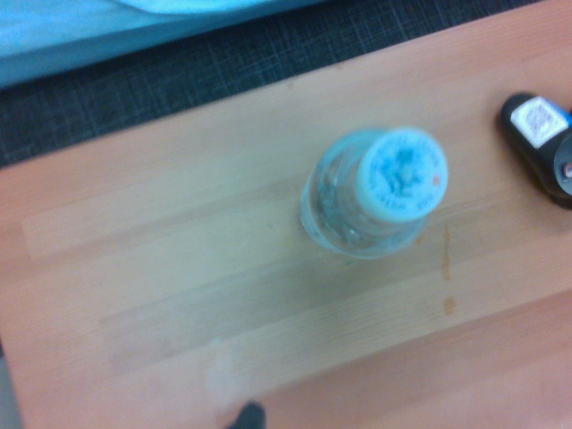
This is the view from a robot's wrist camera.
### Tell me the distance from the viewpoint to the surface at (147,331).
15.0 inches.

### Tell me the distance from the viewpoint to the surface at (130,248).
15.0 inches.

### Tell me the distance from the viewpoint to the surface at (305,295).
15.2 inches.

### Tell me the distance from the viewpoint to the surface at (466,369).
15.3 inches.

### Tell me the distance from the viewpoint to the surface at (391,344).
15.2 inches.

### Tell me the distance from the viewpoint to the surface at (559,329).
15.4 inches.

